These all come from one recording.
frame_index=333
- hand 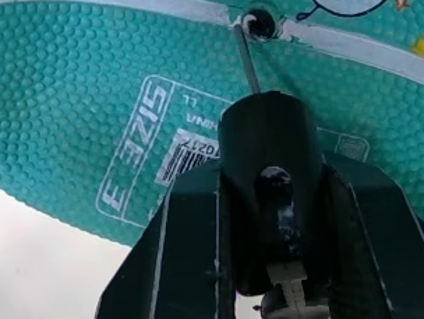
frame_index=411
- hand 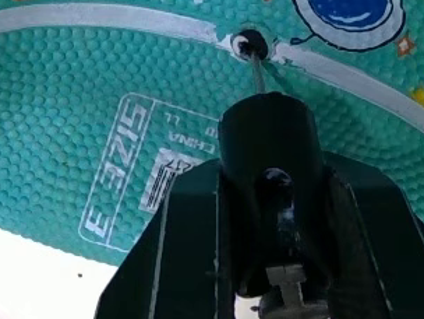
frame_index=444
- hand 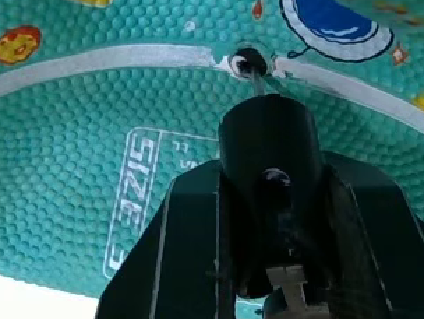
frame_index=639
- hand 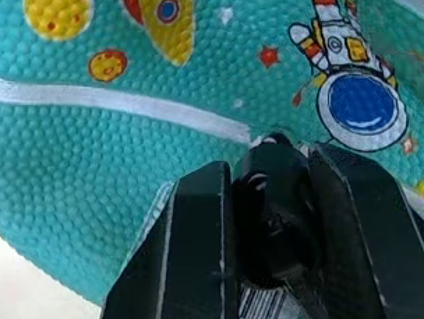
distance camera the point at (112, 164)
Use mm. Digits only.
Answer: 114
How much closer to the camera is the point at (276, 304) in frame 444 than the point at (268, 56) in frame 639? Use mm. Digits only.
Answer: 22
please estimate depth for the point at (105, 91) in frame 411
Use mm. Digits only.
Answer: 109
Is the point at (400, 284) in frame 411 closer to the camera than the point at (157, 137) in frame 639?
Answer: yep
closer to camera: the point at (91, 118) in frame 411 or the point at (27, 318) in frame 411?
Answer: point at (91, 118) in frame 411
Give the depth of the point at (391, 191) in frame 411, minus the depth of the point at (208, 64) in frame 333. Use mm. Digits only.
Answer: -34
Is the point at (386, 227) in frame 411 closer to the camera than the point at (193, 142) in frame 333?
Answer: yep
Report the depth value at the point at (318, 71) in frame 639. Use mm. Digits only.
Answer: 112
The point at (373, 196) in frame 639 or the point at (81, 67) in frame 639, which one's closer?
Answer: point at (373, 196) in frame 639
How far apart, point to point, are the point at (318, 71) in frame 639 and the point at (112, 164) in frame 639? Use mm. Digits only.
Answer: 47
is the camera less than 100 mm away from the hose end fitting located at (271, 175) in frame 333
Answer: yep
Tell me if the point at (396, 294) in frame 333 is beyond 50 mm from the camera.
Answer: yep
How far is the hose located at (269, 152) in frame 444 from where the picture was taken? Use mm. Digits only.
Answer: 86
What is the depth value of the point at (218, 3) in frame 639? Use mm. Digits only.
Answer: 108
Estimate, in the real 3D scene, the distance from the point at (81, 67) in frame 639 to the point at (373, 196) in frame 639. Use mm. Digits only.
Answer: 59
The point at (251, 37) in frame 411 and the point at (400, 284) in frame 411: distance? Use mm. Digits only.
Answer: 58
